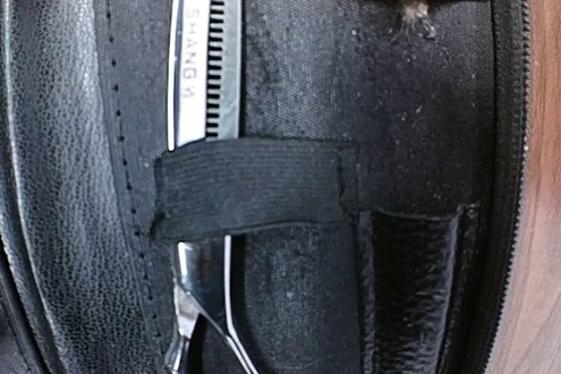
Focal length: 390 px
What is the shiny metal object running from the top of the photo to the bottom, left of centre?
A pair of thinning scissors
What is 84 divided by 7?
12
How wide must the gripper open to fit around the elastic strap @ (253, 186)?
The elastic strap @ (253, 186): about 19mm.
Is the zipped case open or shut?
The case is open, with its inside showing.
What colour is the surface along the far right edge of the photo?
It is a reddish brown.
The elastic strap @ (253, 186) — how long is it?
I'd say 42mm.
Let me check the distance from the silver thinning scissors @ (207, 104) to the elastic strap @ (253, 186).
Around 19mm.
